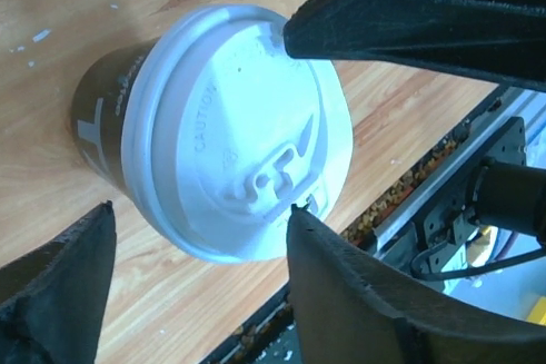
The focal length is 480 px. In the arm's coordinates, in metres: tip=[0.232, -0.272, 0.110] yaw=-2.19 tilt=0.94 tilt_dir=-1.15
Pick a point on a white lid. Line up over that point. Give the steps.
White lid: pixel (240, 143)
Going straight down, the gripper lands at: (200, 215)
Gap right in the picture ~ 0.012 m
Gap up in the picture ~ 0.022 m
Picture right, in the arm's axes = (cos(yaw), sin(yaw)) = (cos(-2.19), sin(-2.19)) = (-0.580, -0.814)
Picture up, in the arm's axes = (-sin(yaw), cos(yaw)) = (0.814, -0.580)
Move = gap right * picture right + gap up * picture up = 0.012 * (-0.580, -0.814) + 0.022 * (0.814, -0.580) = (0.011, -0.023) m
Goal = tip + move = (0.232, -0.272) + (0.011, -0.023) = (0.243, -0.295) m
Distance to move = sqrt(0.011**2 + (-0.023)**2) = 0.025 m
Lined up before the move (within 0.02 m)? 0.025 >= 0.02, so no
